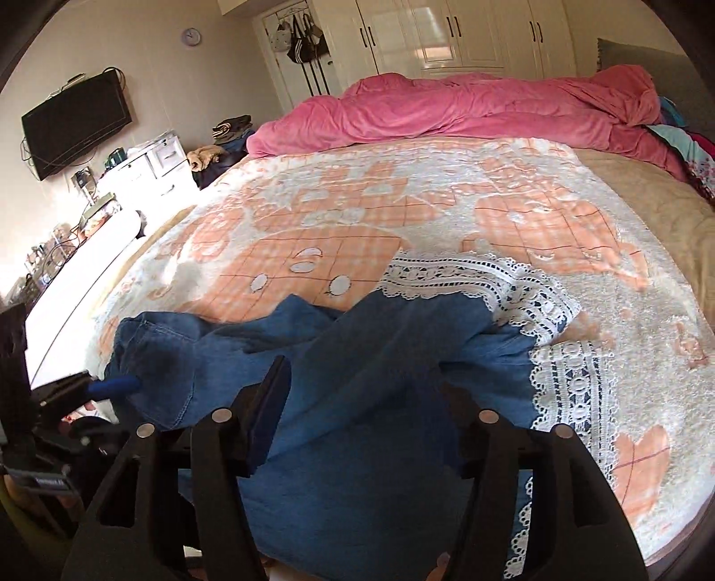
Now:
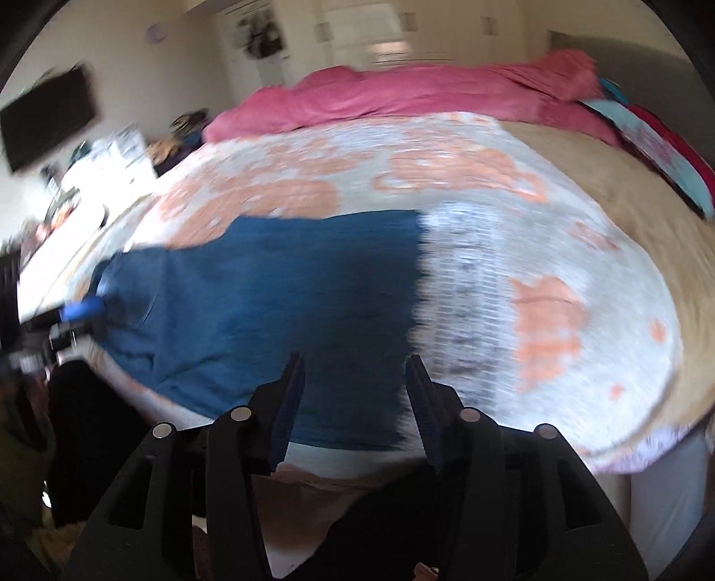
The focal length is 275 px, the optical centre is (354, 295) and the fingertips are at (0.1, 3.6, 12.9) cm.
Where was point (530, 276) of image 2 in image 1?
[640, 431]
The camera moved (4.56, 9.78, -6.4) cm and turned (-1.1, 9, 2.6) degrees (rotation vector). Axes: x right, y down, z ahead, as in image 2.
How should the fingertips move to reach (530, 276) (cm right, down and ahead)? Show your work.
In image 1: (640, 431)
Lens distortion: too large to triangulate
Depth by eye: about 18.8 cm
Right of the camera: about 14.1 cm
Down from the camera: about -1.5 cm
From the fingertips = (right, down, depth) - fingertips = (14.1, -1.5, 18.8) - (0.1, 3.6, 12.9) = (14.0, -5.1, 5.9) cm
Would the fingertips close on that exact spot? no
